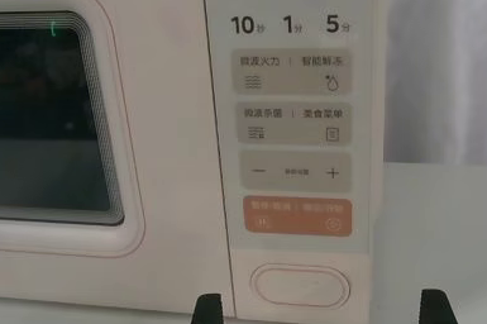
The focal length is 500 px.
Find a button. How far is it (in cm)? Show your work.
Location: (282, 284)
Endpoints: (251, 282), (350, 289)
Size in pixels = sqrt((350 - 251)^2 + (289 - 282)^2) = 99 px
Actual size: about 5.7 cm
Distance = focal length * actual size / size in pixels = 500 * 5.7 / 99 = 28.8 cm
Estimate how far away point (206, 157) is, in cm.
26.6
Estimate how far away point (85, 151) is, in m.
0.284
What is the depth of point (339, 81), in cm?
24.0
